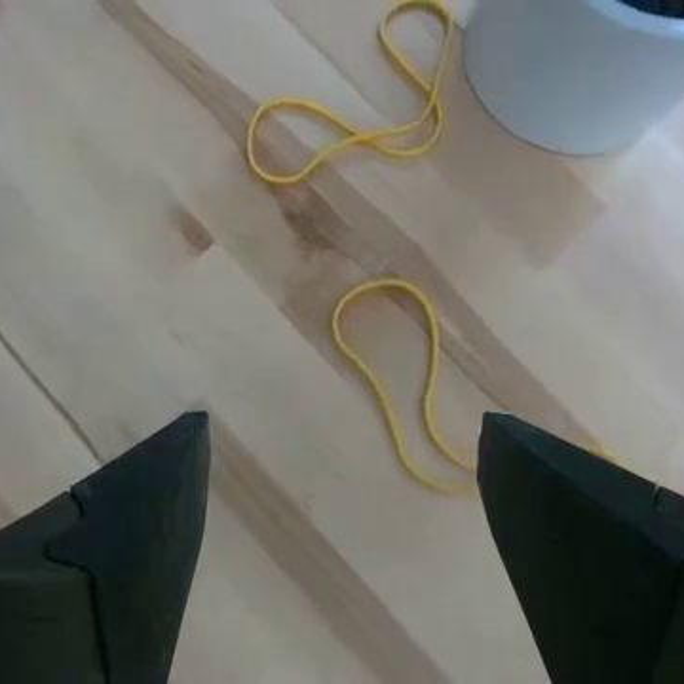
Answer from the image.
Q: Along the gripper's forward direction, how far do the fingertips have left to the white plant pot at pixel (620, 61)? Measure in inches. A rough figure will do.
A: 5
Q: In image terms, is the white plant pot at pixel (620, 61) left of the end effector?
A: No.
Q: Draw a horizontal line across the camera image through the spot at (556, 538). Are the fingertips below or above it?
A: Above.
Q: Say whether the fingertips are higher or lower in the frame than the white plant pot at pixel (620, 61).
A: Lower.
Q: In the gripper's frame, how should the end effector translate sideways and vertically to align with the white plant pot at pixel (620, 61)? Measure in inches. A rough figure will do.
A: right by 4, up by 3
